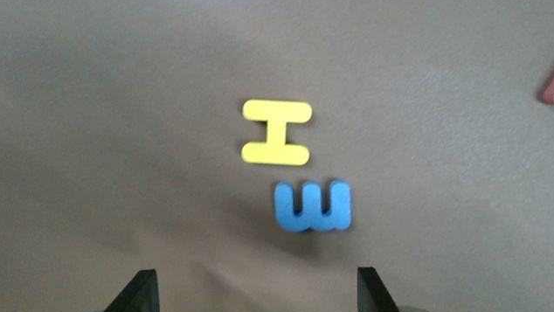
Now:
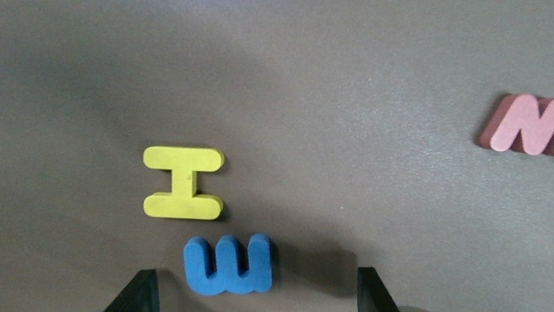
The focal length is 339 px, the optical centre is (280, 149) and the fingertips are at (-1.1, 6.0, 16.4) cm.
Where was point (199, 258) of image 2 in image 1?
[288, 199]
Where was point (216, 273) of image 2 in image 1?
[302, 213]
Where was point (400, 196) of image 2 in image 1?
[465, 146]
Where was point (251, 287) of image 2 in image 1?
[332, 225]
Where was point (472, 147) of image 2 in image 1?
[534, 103]
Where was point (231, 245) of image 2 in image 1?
[316, 189]
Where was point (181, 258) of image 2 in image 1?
[272, 198]
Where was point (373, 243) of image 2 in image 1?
[439, 190]
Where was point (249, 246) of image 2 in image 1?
[331, 190]
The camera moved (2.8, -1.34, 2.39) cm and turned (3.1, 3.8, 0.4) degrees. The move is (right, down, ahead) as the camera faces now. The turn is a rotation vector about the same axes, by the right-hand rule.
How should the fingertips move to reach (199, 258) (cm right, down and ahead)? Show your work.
Same point in image 1: (288, 199)
Lens distortion: small
Corrected for the turn = (288, 199) rotated by (-3.1, -3.8, -0.4) degrees = (266, 218)
Disparity in x = 266 − 199 = 67 px
Pixels from centre = 266 − 280 = -14 px
Depth = (focal length × move right − pixels from centre × move ahead) ÷ disparity = (339 × 2.8 − (-14) × 2.39) ÷ 67 = (949.2 − (-33.46)) ÷ 67 = 982.66 ÷ 67 = 14.7 cm
Right of the camera = (x − centre x) × depth ÷ focal length = (199 − 280) × 14.7 ÷ 339 = -3.5 cm
Down from the camera = (y − centre y) × depth ÷ focal length = (258 − 149) × 14.7 ÷ 339 = 4.7 cm
From the fingertips = (right, down, depth) − fingertips = (-3.5, 4.7, 14.7) − (-1.1, 6.0, 16.4) = (-2.4, -1.3, -1.7) cm
Is that point where the fingertips would close? maybe
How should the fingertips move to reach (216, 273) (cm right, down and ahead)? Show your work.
Same point in image 1: (302, 213)
Lens distortion: small
Corrected for the turn = (302, 213) rotated by (-3.1, -3.8, -0.4) degrees = (280, 232)
Disparity in x = 280 − 216 = 64 px
Pixels from centre = 280 − 280 = 0 px
Depth = (focal length × move right − pixels from centre × move ahead) ÷ disparity = (339 × 2.8 − 0 × 2.39) ÷ 64 = (949.2 − 0) ÷ 64 = 949.2 ÷ 64 = 14.8 cm
Right of the camera = (x − centre x) × depth ÷ focal length = (216 − 280) × 14.8 ÷ 339 = -2.8 cm
Down from the camera = (y − centre y) × depth ÷ focal length = (273 − 149) × 14.8 ÷ 339 = 5.4 cm
From the fingertips = (right, down, depth) − fingertips = (-2.8, 5.4, 14.8) − (-1.1, 6.0, 16.4) = (-1.7, -0.6, -1.6) cm
Is that point where the fingertips would close? yes
